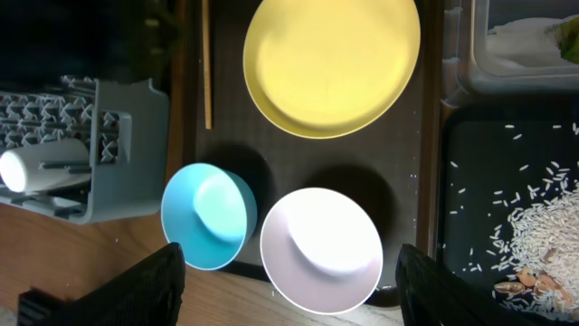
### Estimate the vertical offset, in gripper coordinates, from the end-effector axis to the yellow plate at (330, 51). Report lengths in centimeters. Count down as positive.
-4.8

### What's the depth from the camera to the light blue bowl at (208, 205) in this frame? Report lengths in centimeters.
38.0

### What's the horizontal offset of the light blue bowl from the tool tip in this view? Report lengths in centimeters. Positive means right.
-10.3

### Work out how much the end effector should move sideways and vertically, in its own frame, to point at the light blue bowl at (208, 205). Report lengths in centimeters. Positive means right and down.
[-10.3, +13.7]

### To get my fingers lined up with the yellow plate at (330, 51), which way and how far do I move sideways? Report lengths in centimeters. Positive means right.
+4.6

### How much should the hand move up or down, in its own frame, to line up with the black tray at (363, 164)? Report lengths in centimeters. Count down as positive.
+5.8

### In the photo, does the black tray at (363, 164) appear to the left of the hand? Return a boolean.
False

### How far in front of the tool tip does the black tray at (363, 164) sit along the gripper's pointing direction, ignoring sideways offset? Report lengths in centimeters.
20.6

